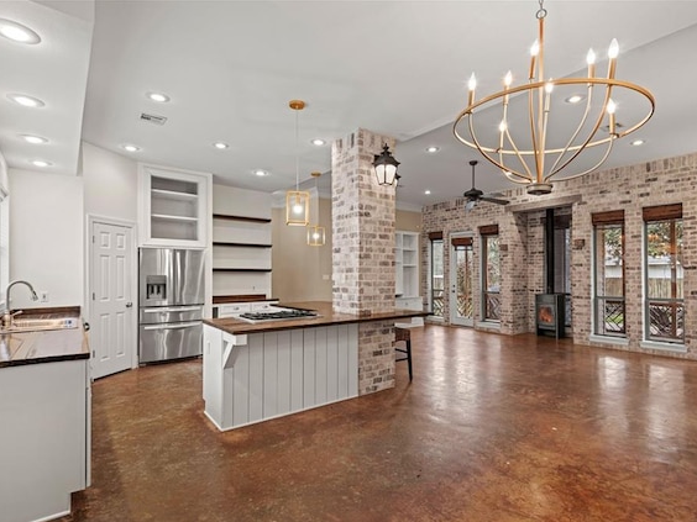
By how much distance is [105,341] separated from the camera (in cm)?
502

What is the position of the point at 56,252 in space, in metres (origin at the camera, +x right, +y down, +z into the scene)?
(-3.44, -0.10, 4.71)

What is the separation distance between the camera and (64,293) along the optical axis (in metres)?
4.73

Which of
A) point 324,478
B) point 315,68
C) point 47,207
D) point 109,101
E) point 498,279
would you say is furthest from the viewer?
point 498,279

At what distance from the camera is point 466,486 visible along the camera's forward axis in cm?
237

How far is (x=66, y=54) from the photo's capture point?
2.20 metres

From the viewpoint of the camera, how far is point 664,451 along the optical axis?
278cm

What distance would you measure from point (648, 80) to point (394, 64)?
2401 mm

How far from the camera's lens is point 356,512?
84.4 inches

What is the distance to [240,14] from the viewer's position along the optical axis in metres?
2.40

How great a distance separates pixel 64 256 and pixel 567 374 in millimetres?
6383

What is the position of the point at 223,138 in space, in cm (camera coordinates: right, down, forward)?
(-147, -145, 465)

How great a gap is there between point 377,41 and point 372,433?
9.69ft

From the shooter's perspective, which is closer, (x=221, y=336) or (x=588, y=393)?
(x=221, y=336)

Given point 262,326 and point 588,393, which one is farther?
point 588,393

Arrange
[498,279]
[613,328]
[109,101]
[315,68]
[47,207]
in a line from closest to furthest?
[315,68], [109,101], [47,207], [613,328], [498,279]

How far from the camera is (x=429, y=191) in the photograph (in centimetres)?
832

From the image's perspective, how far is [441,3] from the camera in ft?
7.42

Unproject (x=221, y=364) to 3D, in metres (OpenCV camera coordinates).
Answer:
(-1.07, 0.88, 3.35)

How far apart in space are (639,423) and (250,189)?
21.0 feet

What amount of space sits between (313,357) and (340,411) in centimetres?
57

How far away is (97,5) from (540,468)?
400 cm

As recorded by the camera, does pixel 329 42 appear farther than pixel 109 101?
No
